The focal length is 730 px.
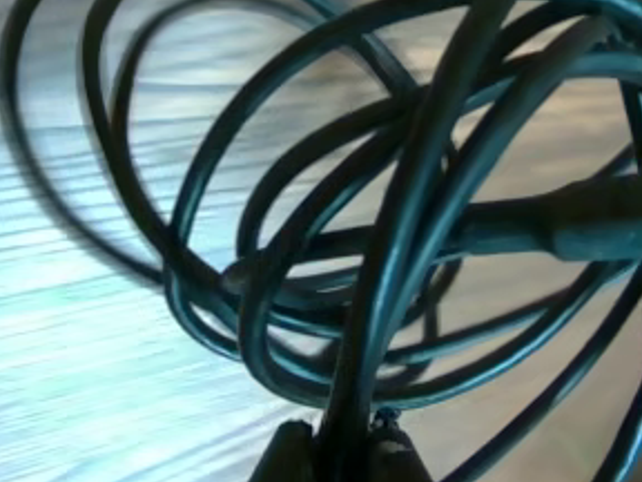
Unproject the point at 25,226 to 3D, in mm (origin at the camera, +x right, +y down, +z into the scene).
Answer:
(-100, -5, 249)

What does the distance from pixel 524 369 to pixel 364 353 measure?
32.9cm

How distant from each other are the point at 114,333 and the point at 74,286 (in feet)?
0.092

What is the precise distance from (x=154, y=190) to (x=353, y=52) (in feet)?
0.285

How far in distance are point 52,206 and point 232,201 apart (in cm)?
6.3

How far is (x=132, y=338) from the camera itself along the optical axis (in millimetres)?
290

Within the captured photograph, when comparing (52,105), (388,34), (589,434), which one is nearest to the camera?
(52,105)

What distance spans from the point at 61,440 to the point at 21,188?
117mm

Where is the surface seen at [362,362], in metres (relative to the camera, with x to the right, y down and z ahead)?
(0.005, 0.015, 0.091)

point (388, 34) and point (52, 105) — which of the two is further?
point (388, 34)

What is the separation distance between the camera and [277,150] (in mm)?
270

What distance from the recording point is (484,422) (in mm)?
409

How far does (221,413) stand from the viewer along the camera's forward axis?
330mm

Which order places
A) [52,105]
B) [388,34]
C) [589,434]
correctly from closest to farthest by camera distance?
[52,105] → [388,34] → [589,434]

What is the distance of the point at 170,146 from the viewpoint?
0.253 metres

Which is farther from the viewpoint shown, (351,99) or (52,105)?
(351,99)

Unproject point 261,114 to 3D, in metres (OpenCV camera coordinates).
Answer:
(-0.021, -0.045, 0.260)

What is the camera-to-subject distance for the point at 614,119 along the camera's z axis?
0.324m

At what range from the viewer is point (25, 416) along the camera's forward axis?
29.1cm

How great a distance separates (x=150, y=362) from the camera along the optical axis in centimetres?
30.0

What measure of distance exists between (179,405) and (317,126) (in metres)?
0.136

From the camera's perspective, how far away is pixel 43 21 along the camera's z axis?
21.7 cm

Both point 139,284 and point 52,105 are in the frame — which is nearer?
point 52,105
